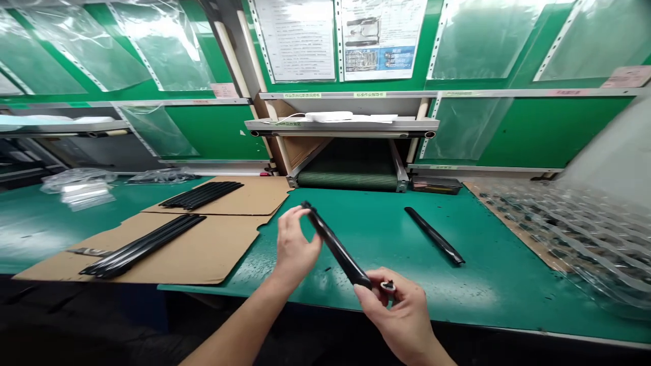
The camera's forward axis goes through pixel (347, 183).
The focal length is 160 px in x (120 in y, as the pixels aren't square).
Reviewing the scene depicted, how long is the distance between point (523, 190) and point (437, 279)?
55.3cm

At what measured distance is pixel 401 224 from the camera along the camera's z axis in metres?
0.50

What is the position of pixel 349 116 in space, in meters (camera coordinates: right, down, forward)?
(0.005, -0.285, 0.521)

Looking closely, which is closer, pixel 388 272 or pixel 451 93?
pixel 388 272

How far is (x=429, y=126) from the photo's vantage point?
0.49m

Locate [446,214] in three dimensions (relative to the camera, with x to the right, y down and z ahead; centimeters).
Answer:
(33.2, 14.2, 54.6)

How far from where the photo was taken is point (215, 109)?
0.68m

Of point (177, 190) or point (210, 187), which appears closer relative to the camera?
point (210, 187)

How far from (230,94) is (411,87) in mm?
666

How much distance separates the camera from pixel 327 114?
1.645 feet

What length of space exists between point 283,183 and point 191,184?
1.836 feet

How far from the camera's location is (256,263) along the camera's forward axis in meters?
0.39

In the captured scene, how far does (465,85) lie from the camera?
1.671 feet

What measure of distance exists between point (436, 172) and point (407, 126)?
37.7 cm

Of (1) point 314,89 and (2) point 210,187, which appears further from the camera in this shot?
(2) point 210,187

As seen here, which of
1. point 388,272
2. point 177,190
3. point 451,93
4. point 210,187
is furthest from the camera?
point 177,190

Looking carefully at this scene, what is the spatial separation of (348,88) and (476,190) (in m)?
0.70

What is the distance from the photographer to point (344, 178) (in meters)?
0.66

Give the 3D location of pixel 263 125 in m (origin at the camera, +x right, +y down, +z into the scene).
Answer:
(-0.282, -0.251, 0.538)

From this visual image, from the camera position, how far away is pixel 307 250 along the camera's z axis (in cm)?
26.2

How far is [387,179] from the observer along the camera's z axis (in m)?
0.65

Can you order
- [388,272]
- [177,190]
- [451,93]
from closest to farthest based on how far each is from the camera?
[388,272] < [451,93] < [177,190]

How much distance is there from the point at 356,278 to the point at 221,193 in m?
0.77
